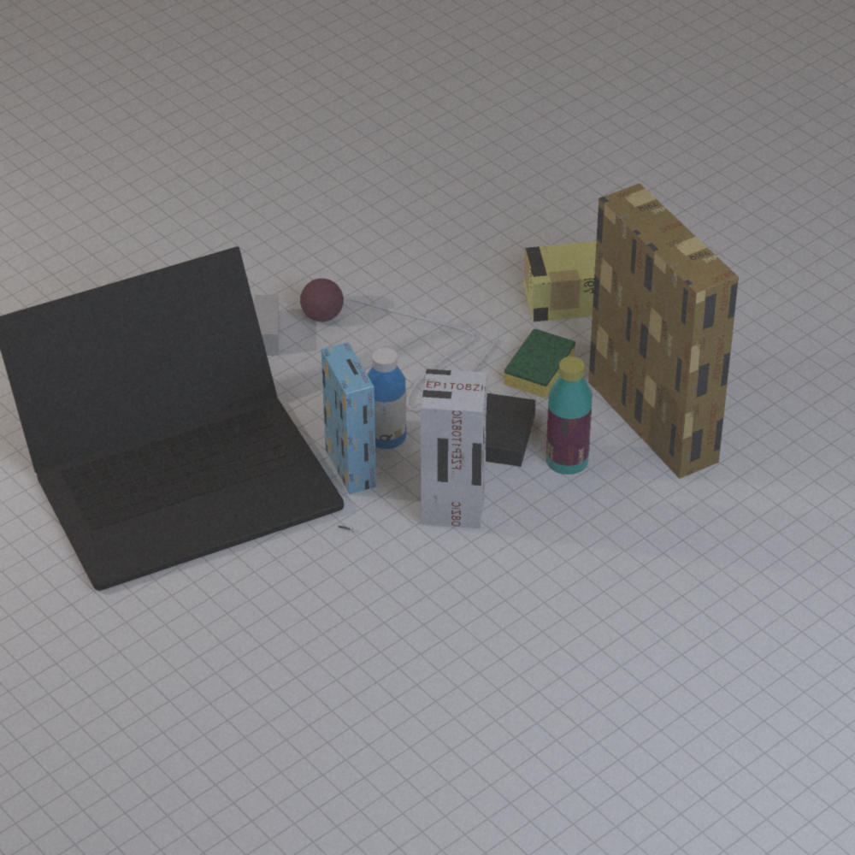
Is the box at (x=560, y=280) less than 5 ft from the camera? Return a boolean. False
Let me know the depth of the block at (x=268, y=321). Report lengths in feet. About 10 ft
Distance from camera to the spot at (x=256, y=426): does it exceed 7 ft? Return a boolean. True
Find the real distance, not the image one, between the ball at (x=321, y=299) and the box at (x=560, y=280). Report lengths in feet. About 1 ft
